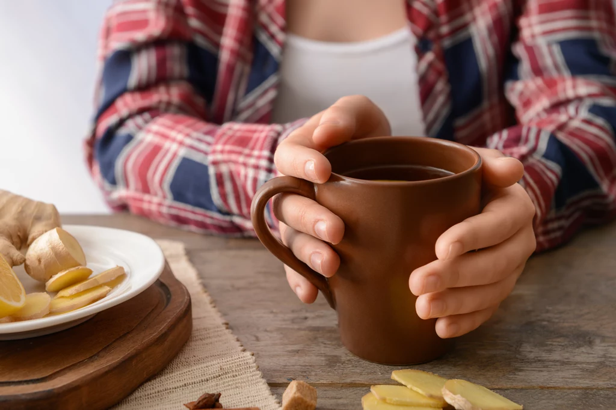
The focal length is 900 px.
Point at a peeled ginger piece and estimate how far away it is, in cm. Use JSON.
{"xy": [405, 396], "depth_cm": 42.6}
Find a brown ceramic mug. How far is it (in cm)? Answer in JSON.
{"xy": [384, 236], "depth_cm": 43.3}
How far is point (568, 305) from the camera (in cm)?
52.6
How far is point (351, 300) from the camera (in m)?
0.461
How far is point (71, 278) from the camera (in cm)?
48.1
